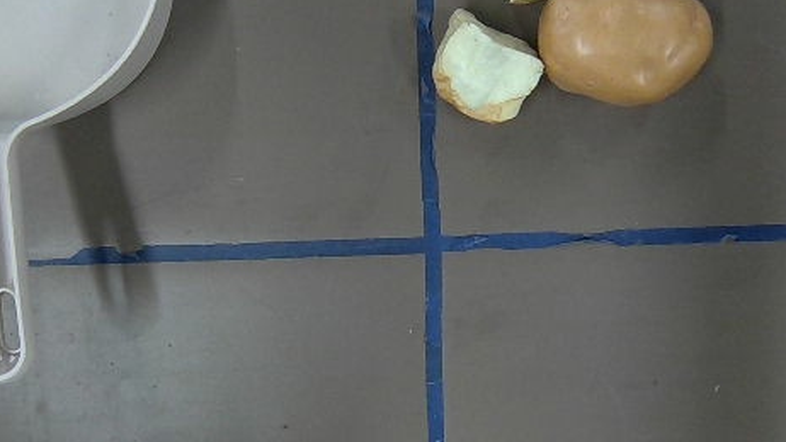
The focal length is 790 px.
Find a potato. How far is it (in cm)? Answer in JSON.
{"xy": [625, 38], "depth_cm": 42.3}
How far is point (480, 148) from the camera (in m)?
0.47
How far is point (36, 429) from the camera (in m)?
0.49
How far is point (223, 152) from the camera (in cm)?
47.0
